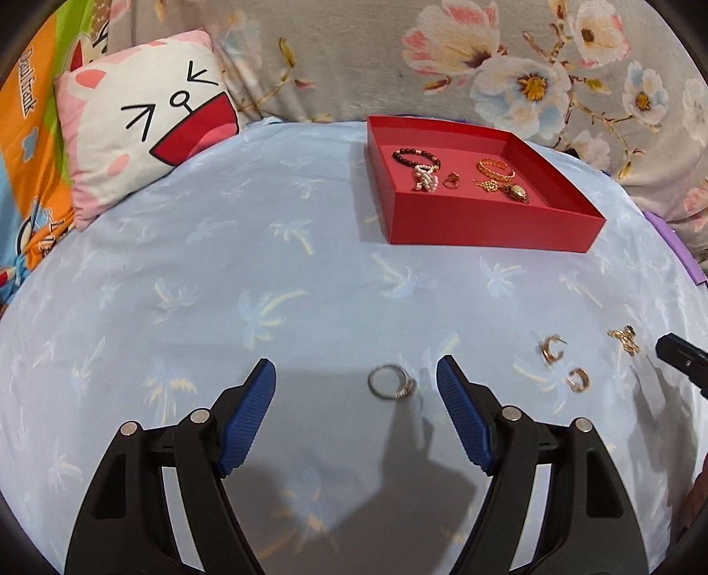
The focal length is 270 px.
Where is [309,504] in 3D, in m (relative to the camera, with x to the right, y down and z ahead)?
(-0.020, 0.096, 0.091)

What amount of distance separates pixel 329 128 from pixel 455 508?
51.5 centimetres

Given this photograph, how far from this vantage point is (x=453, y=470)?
10.1 cm

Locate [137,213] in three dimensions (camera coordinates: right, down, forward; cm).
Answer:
(-28.8, -9.8, 26.7)

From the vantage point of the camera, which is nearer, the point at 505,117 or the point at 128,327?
the point at 128,327

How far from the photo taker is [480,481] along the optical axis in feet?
0.314

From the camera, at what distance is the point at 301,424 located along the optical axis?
118 mm

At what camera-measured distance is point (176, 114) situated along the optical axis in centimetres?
30.3

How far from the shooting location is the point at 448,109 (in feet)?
1.432

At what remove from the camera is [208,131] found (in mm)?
363

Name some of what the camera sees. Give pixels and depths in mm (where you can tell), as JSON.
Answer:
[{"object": "small gold ring", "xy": [452, 179]}, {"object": "gold chain necklace", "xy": [624, 339]}, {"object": "pale blue bedsheet", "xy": [310, 274], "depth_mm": 189}, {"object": "grey floral blanket", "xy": [336, 53], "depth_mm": 364}, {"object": "dark beaded bracelet", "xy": [416, 158]}, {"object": "shallow red tray", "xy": [496, 226], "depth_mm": 201}]

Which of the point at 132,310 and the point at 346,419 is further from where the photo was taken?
the point at 132,310

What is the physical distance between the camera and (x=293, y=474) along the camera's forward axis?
0.101 m

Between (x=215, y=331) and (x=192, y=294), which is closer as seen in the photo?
(x=215, y=331)

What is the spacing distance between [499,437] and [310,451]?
8.4 cm

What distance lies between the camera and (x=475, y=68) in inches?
13.54

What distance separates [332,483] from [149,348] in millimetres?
140

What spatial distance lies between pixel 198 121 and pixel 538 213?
0.497 meters
